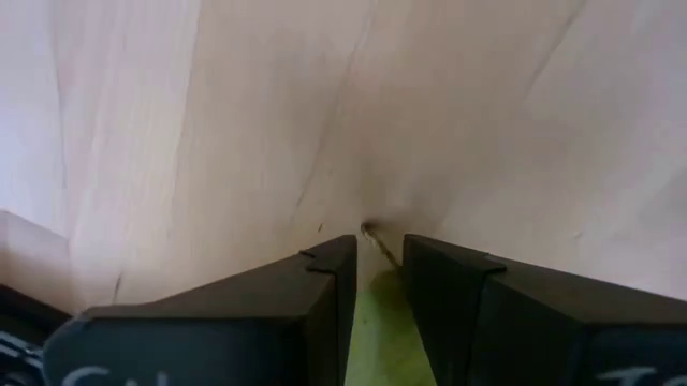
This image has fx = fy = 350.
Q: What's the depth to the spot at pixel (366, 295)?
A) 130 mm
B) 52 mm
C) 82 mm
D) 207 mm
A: A) 130 mm
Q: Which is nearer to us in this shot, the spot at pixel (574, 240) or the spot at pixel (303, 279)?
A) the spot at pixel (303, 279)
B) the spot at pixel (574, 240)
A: A) the spot at pixel (303, 279)
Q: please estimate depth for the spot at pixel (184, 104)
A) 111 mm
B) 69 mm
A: A) 111 mm
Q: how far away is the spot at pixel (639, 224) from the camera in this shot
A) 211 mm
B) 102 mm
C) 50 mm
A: B) 102 mm
